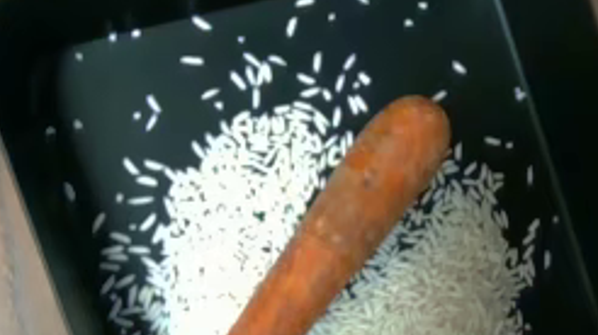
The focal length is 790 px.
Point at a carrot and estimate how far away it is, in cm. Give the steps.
Pixel: (385, 171)
Edges: (286, 248), (342, 290)
Apparent size = sqrt((342 - 286)^2 + (290 - 248)^2) = 70 px
Actual size ≈ 2.2 cm
Depth = focal length * actual size / apparent size = 790 * 2.2 / 70 = 24.8 cm
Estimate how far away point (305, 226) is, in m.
0.250
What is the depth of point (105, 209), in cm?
24.7
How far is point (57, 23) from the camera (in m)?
0.234
